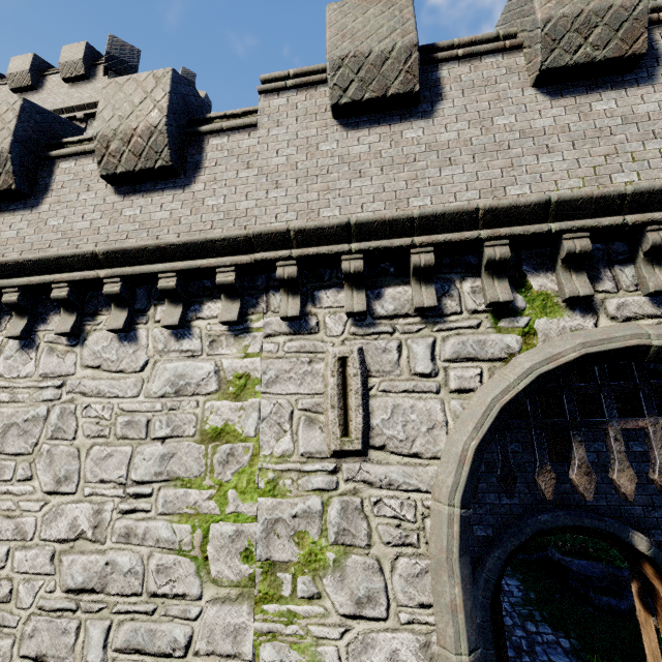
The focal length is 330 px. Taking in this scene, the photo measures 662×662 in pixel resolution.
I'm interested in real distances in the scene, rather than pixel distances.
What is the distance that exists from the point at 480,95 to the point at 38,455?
8.97 meters

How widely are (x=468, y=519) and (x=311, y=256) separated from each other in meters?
4.04

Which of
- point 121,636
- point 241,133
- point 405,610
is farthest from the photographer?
point 241,133

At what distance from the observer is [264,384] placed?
16.4ft

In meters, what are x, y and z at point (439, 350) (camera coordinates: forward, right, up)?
(4.70, 1.54, -0.27)

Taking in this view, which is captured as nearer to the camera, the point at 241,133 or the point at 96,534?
the point at 96,534

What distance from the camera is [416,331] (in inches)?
190

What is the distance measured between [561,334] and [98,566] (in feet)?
23.9

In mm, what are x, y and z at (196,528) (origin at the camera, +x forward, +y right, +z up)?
(4672, -1905, -2781)

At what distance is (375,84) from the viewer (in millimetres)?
5000

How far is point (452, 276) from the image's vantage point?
4938 millimetres

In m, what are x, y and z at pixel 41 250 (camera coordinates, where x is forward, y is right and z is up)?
(5.75, -5.02, 1.39)

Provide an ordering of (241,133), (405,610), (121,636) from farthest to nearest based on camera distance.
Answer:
(241,133), (121,636), (405,610)

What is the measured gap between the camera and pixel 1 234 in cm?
600

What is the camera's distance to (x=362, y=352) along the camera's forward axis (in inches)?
191

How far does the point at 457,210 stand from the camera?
4.59m

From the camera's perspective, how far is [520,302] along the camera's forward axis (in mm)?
4684

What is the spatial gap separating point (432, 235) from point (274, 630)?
18.5ft

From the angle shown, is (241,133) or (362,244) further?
(241,133)

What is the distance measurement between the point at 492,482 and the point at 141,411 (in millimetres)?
6464

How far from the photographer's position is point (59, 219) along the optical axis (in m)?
5.86

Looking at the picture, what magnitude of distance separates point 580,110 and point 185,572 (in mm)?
8532

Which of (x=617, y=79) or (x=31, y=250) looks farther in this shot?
(x=31, y=250)
